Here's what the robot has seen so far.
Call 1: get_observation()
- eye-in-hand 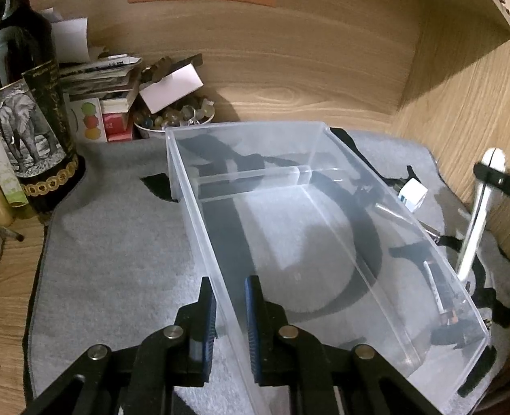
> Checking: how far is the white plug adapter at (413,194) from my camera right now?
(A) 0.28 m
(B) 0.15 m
(A)
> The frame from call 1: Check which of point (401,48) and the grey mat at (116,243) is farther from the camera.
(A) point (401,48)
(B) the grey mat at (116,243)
(A)
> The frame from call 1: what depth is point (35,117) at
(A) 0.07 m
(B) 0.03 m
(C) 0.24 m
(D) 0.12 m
(D)
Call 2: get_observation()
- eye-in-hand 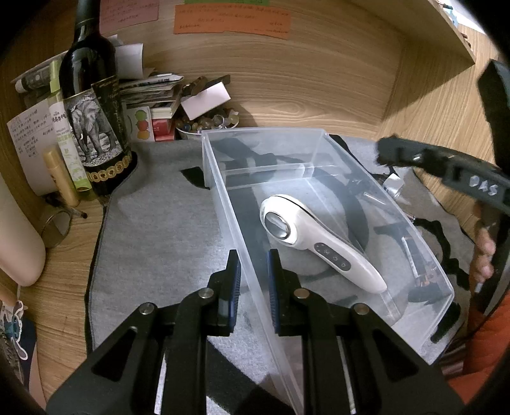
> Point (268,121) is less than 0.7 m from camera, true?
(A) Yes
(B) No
(A)
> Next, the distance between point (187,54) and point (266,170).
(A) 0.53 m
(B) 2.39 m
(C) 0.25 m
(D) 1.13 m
(C)
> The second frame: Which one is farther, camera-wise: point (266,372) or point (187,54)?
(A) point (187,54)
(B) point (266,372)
(A)
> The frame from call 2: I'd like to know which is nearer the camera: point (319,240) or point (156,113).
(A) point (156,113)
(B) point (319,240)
(B)
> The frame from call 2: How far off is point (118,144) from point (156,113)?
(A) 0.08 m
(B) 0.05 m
(A)
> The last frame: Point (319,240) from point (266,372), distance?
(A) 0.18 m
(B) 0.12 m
(B)
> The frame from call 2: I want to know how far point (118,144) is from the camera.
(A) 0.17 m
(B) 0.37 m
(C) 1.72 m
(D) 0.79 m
(A)
